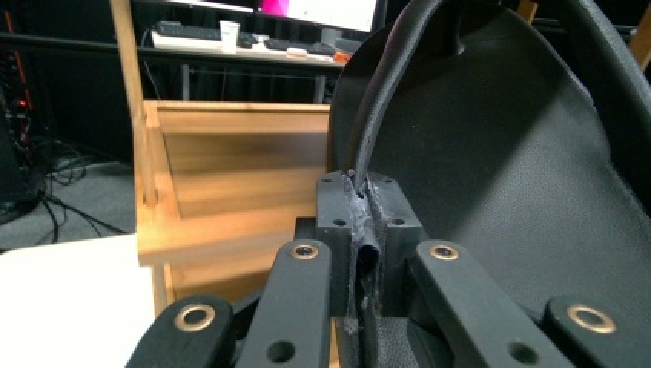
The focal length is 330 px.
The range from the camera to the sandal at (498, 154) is 19.7 centimetres.
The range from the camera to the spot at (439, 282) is 6.6 centimetres.
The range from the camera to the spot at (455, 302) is 6.0 centimetres.
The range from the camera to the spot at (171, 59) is 111.8 centimetres.
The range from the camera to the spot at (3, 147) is 121.1 centimetres.
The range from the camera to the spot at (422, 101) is 21.4 centimetres.
